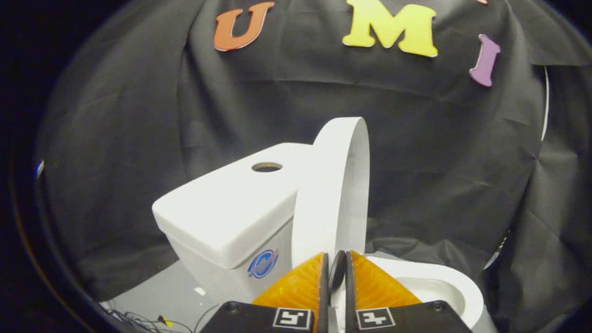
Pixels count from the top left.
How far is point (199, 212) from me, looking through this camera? That's 18 cm.
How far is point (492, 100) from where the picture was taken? It's 51 cm away.
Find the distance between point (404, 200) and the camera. It's about 86 cm away.
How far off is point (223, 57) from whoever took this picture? It's about 81 cm away.
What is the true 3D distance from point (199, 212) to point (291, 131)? Straight line: 76 cm.
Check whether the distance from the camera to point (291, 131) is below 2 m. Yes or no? yes
